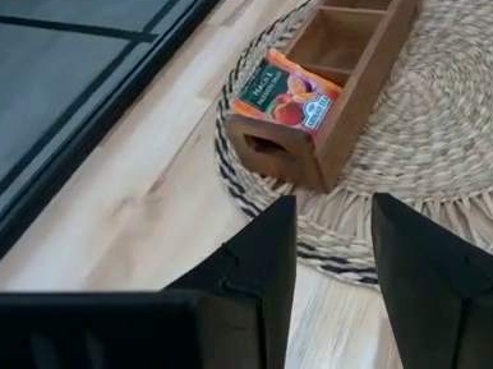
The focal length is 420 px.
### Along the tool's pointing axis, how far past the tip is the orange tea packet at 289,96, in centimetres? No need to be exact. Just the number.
21

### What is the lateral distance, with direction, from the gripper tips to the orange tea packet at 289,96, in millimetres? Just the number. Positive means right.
-18

